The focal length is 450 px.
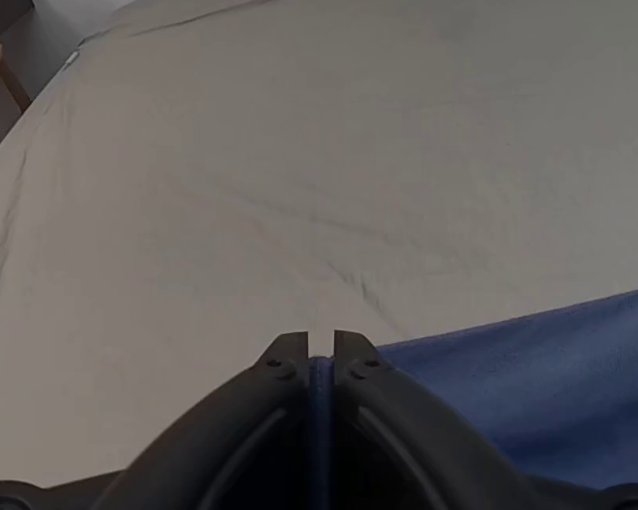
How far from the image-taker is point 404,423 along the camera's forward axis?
8.0 centimetres

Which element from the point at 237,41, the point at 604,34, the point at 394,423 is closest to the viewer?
the point at 394,423

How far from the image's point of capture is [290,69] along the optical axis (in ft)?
1.869

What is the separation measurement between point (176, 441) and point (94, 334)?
349 millimetres

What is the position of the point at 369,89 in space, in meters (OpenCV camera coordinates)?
(0.060, -0.193, 0.496)

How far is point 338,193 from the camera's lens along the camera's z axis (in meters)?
0.407

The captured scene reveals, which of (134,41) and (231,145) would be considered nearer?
(231,145)

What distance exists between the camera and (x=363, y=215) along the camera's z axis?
383 millimetres

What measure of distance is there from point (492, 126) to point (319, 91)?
220mm

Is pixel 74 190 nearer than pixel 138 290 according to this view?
No

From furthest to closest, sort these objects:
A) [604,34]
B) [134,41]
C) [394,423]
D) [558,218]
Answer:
[134,41], [604,34], [558,218], [394,423]

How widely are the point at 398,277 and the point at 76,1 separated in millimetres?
1308

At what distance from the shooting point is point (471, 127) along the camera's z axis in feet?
1.358

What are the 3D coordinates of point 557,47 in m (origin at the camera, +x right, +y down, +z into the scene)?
(0.298, -0.241, 0.458)

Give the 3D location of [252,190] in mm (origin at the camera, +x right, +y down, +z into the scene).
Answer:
(-66, -63, 438)

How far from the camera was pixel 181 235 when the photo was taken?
0.425 meters

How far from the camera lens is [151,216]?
45.3 centimetres

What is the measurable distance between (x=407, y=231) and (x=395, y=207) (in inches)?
1.15

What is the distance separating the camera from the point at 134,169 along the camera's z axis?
0.516 m

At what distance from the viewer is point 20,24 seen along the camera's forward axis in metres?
1.099

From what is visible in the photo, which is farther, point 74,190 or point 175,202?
point 74,190

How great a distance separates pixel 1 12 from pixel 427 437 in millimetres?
1423

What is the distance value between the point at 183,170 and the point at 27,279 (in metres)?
0.222
